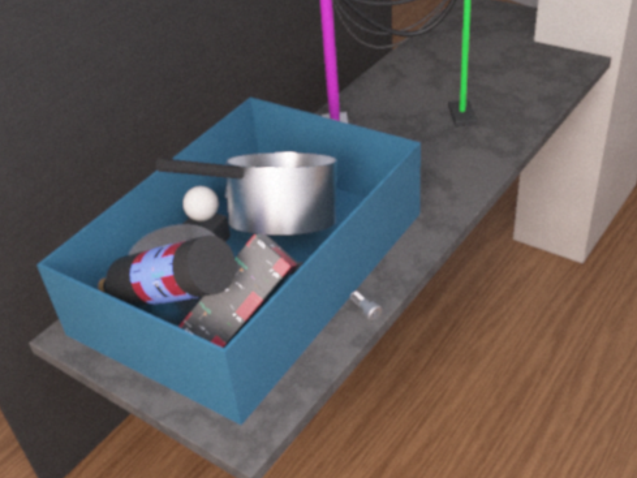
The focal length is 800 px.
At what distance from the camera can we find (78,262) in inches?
54.75

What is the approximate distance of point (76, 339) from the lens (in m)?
1.409

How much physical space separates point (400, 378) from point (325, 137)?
0.828 meters

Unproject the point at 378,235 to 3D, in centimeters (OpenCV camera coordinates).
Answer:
(11.0, -0.7, 146.7)

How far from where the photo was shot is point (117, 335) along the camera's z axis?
4.268 feet

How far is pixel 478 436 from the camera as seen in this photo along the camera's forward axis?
6.586 ft

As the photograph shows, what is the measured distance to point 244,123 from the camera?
1687mm

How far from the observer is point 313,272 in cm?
129.2

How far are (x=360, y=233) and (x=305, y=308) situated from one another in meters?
0.180

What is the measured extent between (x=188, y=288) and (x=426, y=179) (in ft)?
2.341

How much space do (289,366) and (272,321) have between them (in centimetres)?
13.1

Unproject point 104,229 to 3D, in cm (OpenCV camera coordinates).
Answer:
(-38.3, -1.6, 142.2)

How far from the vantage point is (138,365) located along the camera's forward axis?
1.325 m

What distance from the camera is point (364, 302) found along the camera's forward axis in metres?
1.395
